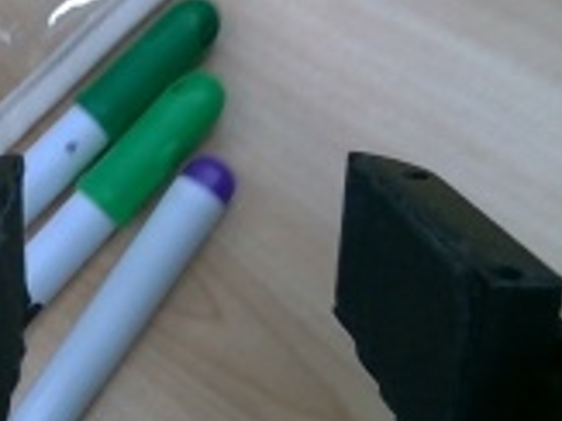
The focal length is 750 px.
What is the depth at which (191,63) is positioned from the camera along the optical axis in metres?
0.20

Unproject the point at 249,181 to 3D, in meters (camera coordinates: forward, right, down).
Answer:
(0.208, -0.009, -0.008)

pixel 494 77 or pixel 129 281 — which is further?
pixel 494 77

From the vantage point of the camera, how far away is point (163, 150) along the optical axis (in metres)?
0.19

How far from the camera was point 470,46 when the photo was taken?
222 mm

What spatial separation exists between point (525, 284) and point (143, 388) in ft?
0.45

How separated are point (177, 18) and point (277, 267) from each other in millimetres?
72

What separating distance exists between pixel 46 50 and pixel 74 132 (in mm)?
36

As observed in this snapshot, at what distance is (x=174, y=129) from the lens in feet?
0.63

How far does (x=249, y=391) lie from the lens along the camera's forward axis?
7.78 inches

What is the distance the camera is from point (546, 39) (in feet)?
0.74

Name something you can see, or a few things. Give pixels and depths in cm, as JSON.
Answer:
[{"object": "purple marker", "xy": [115, 315], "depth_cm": 18.5}]

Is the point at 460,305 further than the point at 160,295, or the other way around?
the point at 160,295

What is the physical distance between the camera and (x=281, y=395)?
0.650ft

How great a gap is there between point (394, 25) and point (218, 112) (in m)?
0.06

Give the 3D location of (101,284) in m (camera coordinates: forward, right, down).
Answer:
(0.189, -0.046, 0.019)

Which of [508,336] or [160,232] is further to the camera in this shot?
[160,232]

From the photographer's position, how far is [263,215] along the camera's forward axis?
20.7 cm
